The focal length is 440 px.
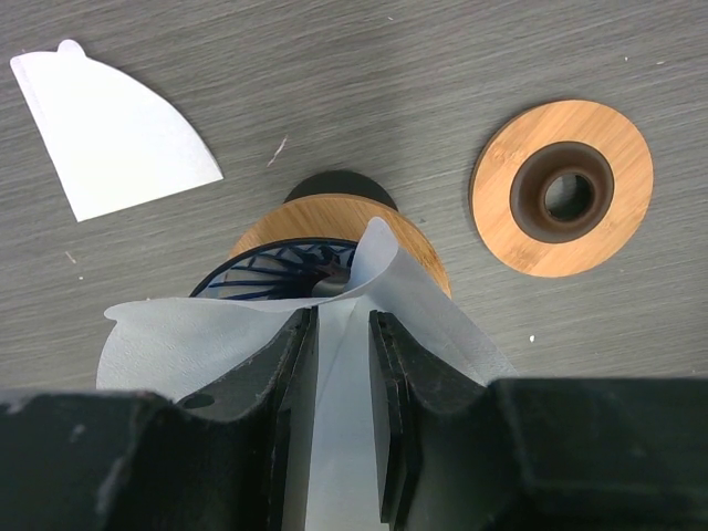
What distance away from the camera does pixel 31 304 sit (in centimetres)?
35.3

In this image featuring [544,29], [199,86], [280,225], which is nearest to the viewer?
[280,225]

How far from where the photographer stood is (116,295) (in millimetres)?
346

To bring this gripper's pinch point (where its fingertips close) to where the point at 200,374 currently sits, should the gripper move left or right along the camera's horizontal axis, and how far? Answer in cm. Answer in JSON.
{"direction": "left", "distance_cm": 4.7}

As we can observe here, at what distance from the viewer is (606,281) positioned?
1.056ft

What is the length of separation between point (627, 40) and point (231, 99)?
25.8 centimetres

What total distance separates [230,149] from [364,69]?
0.11 metres

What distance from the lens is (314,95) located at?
0.953ft

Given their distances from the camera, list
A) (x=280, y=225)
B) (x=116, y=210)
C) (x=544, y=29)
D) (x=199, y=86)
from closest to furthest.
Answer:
(x=280, y=225), (x=544, y=29), (x=199, y=86), (x=116, y=210)

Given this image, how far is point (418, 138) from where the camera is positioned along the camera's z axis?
0.972 feet

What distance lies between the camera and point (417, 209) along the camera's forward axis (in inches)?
12.27

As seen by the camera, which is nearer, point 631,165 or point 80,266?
point 631,165

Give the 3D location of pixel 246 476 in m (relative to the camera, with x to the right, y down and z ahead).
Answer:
(-0.014, 0.027, 0.057)

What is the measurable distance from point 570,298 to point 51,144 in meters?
0.40

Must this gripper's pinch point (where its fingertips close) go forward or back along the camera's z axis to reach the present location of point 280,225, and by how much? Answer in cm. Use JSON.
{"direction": "forward", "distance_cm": 2.2}

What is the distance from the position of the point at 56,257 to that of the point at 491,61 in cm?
35.1

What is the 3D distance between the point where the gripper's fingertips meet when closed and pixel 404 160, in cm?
18.2

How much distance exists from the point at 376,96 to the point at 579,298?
0.691 ft

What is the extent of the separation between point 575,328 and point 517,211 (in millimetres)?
112

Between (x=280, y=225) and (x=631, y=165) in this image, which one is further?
(x=631, y=165)

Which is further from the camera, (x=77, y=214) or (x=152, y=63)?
(x=77, y=214)

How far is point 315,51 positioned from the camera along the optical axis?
0.28 m

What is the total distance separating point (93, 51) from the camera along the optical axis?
0.946 feet

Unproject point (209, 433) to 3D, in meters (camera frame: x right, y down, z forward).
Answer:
(-0.014, 0.016, 0.043)

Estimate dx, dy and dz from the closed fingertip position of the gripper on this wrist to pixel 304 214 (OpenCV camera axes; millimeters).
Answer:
(-16, -39, 21)

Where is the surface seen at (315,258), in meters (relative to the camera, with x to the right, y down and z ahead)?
(-0.012, -0.003, 0.129)

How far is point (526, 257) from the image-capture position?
0.31 metres
